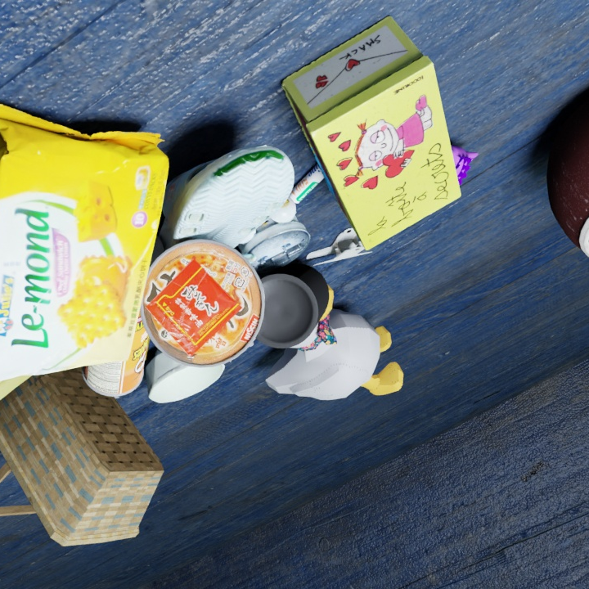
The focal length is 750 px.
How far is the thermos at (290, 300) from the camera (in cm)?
94.8
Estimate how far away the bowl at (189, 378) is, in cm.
108.8
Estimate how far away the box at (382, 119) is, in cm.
74.6
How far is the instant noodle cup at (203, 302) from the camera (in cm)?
77.7
